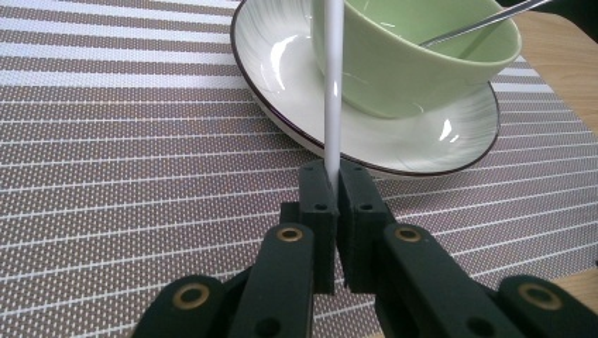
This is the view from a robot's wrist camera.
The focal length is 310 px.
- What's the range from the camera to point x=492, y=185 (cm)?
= 20.5
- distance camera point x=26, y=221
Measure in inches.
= 4.9
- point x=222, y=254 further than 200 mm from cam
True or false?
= False
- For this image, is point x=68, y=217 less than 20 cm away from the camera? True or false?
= True
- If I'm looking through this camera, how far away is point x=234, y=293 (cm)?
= 6.4
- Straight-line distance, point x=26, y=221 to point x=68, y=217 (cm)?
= 1.5
